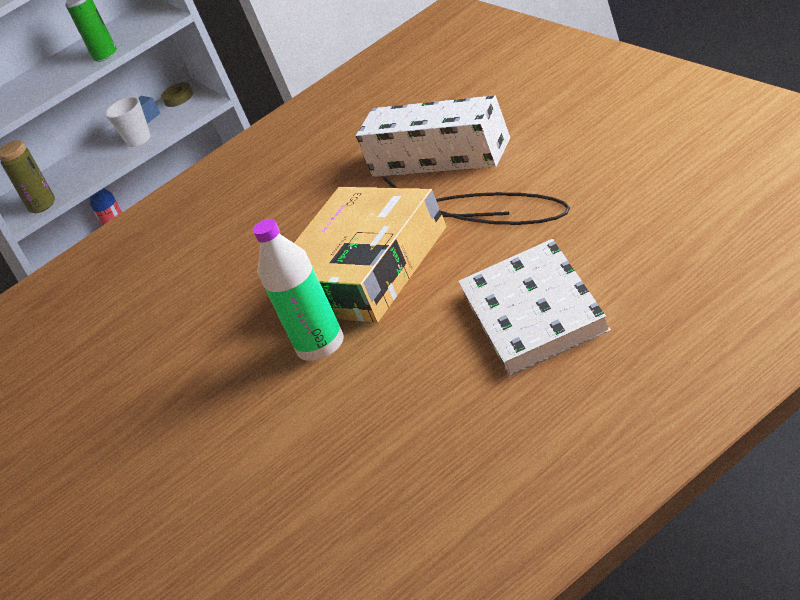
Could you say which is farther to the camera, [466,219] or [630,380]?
[466,219]

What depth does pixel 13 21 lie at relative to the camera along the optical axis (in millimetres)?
3266

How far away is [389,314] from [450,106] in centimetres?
37.7

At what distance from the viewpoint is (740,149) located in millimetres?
2105

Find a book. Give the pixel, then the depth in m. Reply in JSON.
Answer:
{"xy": [533, 307], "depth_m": 1.949}

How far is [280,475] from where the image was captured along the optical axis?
6.222 ft

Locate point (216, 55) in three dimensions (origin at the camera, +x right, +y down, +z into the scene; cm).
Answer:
(-38.0, -50.6, 332.2)

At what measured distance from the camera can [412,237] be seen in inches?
83.71

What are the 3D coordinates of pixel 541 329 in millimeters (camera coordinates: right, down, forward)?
(168, 35, 1910)

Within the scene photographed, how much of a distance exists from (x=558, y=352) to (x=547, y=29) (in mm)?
809

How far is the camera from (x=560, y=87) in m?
2.39

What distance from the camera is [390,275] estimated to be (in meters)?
2.09

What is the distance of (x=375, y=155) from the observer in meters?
2.33

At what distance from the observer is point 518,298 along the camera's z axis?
1.97 meters

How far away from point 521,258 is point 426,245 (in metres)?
0.17

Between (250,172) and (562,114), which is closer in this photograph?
(562,114)

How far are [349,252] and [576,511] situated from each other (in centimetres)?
56.3

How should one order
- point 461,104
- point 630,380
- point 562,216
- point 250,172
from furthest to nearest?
point 250,172
point 461,104
point 562,216
point 630,380
